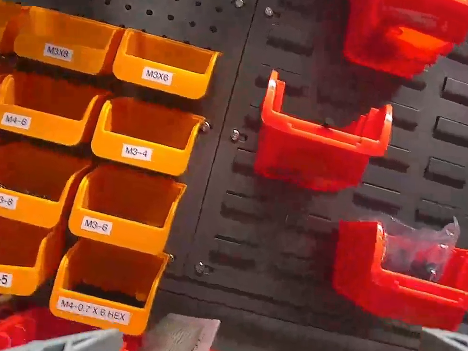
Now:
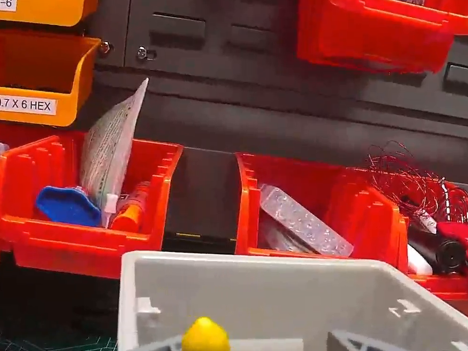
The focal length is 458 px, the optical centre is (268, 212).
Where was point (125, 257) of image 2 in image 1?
out of view
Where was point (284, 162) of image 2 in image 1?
out of view
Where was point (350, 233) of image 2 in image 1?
out of view
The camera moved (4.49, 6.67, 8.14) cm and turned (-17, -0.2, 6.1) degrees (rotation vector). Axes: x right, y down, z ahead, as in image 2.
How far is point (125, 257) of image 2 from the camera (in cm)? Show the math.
In image 1: out of view, so can't triangulate
Estimated depth ~ 21.9 cm
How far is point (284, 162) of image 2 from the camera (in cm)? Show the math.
In image 1: out of view, so can't triangulate
Estimated depth ~ 42.0 cm
